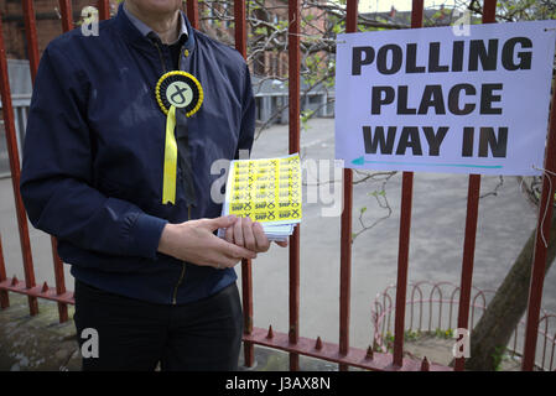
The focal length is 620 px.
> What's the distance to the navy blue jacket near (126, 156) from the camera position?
Its depth is about 1.32 m.
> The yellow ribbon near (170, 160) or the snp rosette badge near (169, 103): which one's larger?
Going with the snp rosette badge.
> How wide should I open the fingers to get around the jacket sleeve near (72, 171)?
0.16 m wide.
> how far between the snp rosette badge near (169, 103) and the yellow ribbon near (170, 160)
Straight line: 0.13 m.
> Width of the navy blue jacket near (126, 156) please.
0.48 m, roughly.
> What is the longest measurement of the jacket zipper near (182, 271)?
I'd guess 0.61 m.
